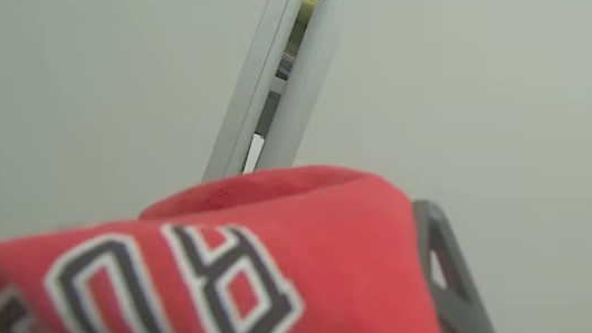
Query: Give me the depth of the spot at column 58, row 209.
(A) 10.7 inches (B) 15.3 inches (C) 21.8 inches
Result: C
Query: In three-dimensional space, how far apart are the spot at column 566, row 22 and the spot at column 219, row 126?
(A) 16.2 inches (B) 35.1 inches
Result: A
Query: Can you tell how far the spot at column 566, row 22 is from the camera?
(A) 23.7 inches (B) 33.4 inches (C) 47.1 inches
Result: A
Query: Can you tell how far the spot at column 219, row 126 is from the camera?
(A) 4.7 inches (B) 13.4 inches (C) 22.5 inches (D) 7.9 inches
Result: C
